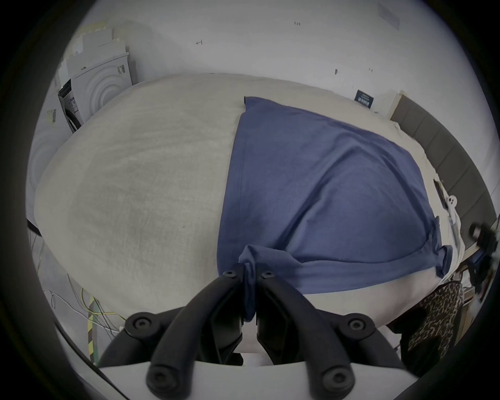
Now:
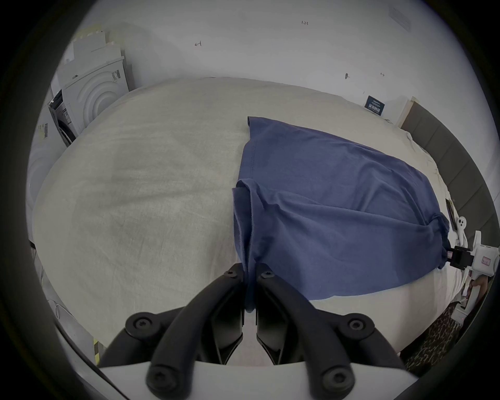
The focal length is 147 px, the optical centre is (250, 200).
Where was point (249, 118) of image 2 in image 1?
[245, 97]
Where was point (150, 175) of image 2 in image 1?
[164, 133]
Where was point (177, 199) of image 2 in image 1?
[187, 144]
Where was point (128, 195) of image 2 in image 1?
[144, 147]
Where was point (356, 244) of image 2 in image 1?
[334, 178]
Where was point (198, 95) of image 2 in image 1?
[200, 85]
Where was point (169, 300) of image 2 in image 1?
[173, 209]
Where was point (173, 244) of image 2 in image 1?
[182, 170]
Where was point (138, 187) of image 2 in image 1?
[154, 141]
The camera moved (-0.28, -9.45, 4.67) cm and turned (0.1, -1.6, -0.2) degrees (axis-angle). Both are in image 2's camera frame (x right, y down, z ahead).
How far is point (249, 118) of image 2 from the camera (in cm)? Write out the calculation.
Same point in image 1: (245, 97)
Lens distortion: too large to triangulate
Depth by eye ≈ 26.5 cm
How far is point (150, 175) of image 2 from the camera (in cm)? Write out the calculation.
Same point in image 1: (164, 133)
Lens distortion: too large to triangulate
Depth by eye ≈ 20.4 cm
